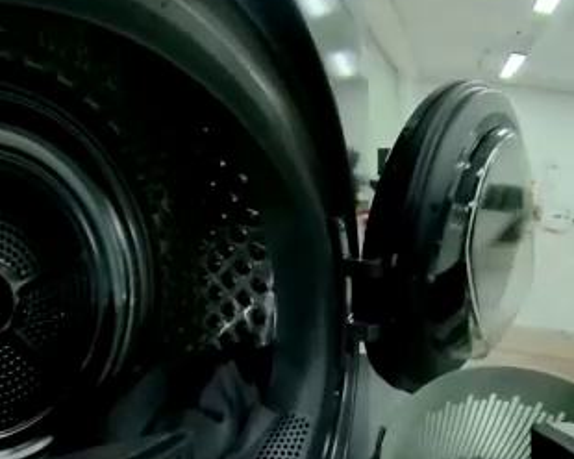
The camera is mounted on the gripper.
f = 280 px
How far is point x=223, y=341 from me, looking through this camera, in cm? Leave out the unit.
32.1
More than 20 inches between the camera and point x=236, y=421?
Nope.
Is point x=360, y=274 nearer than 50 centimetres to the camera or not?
Yep.
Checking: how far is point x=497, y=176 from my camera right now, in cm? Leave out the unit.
26.6
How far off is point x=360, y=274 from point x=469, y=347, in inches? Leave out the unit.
7.0
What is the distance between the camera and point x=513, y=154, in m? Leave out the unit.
0.303
